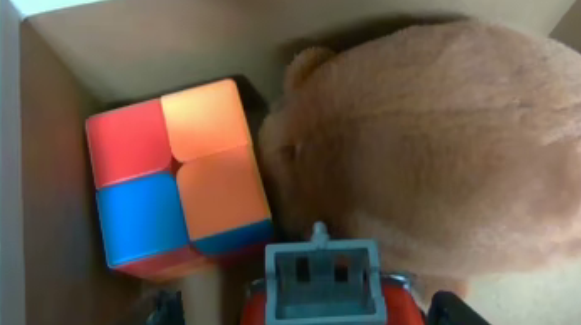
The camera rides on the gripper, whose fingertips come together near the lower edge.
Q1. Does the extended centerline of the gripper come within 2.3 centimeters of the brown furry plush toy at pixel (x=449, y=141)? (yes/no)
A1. No.

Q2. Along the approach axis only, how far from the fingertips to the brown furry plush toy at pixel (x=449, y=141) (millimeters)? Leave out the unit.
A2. 46

